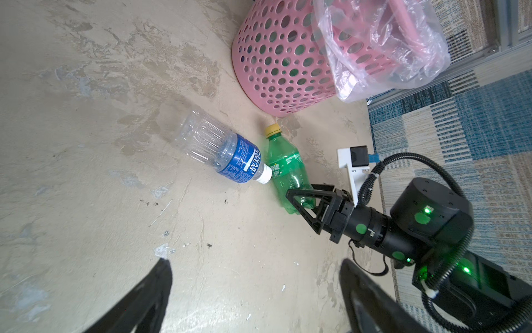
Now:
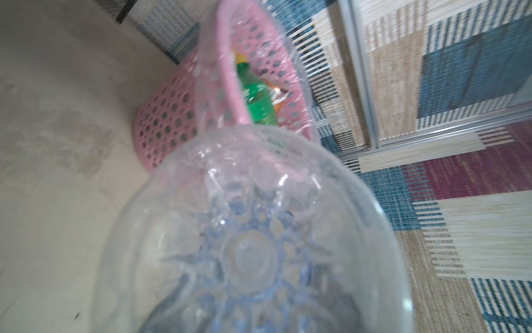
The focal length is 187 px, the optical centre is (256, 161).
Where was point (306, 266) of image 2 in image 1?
moved
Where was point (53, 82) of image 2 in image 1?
[173, 22]
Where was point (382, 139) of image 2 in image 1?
[522, 29]
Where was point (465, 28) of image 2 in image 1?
out of view
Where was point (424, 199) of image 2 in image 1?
out of view
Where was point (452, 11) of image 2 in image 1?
out of view
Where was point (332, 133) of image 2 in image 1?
hidden
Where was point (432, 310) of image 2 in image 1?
out of view
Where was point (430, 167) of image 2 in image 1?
out of view
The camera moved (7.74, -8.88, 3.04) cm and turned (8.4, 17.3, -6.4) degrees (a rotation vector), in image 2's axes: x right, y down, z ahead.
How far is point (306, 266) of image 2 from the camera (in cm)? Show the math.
Same point in image 1: it moved, so can't triangulate
Estimated depth ≈ 11.2 cm
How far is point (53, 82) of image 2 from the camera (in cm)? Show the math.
Same point in image 1: (173, 22)
Lens distortion: small, but non-square pixels can throw off triangulation
Estimated depth ≈ 25.9 cm
